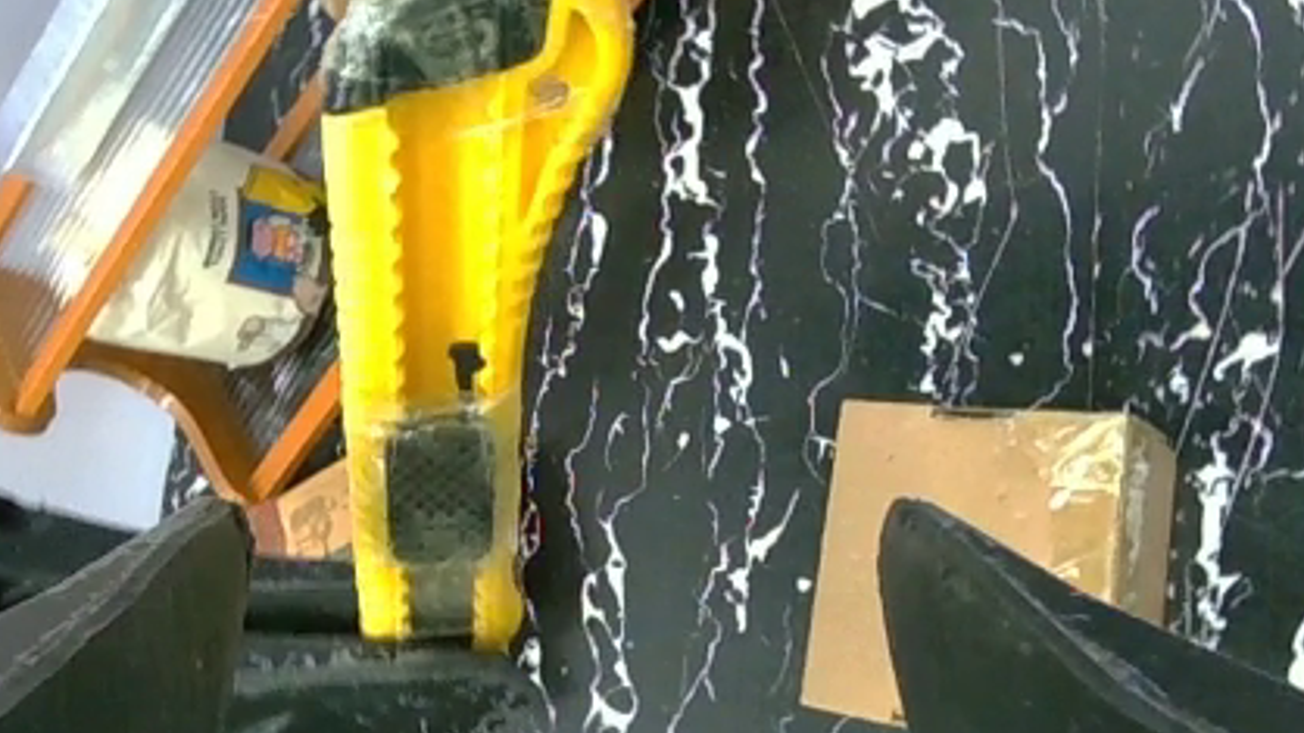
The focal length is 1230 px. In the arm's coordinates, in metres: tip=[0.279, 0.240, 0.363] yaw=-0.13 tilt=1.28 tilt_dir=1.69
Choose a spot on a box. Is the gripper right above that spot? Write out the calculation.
Box: at (1074, 491)
Spot straight below the gripper: (1254, 688)
Error right in the picture ~ -0.029 m
Error up in the picture ~ 0.060 m
Picture right, in the arm's axes = (cos(yaw), sin(yaw)) = (cos(-0.13), sin(-0.13)) = (0.992, -0.130)
Picture up, in the arm's axes = (-sin(yaw), cos(yaw)) = (0.130, 0.992)
Move = error right * picture right + error up * picture up = -0.029 * (0.992, -0.130) + 0.060 * (0.130, 0.992) = (-0.021, 0.063) m
New position = tip + move = (0.279, 0.240) + (-0.021, 0.063) = (0.258, 0.303) m
Length of the move = sqrt((-0.021)**2 + 0.063**2) = 0.066 m
Lined up (within 0.02 m)? 0.066 >= 0.02, so no
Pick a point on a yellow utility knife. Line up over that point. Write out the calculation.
Yellow utility knife: at (478, 57)
Spot straight below the gripper: (1254, 688)
Error right in the picture ~ 0.019 m, ignoring height (the point only appears left of the landing spot because of the viewpoint)
Error up in the picture ~ 0.043 m
Picture right, in the arm's axes = (cos(yaw), sin(yaw)) = (cos(-0.13), sin(-0.13)) = (0.992, -0.130)
Picture up, in the arm's axes = (-sin(yaw), cos(yaw)) = (0.130, 0.992)
Move = error right * picture right + error up * picture up = 0.019 * (0.992, -0.130) + 0.043 * (0.130, 0.992) = (0.024, 0.040) m
New position = tip + move = (0.279, 0.240) + (0.024, 0.040) = (0.303, 0.280) m
Length of the move = sqrt(0.024**2 + 0.040**2) = 0.047 m
Lined up before the move (within 0.02 m)? 0.047 >= 0.02, so no
